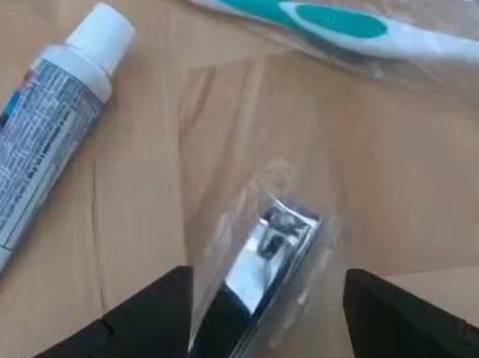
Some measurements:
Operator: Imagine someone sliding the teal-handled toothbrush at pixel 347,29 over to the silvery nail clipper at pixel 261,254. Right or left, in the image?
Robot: Left.
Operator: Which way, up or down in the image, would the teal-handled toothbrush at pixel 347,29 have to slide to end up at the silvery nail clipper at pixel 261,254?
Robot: Down.
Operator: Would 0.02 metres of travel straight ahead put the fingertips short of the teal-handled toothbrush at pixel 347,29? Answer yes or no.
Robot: Yes.
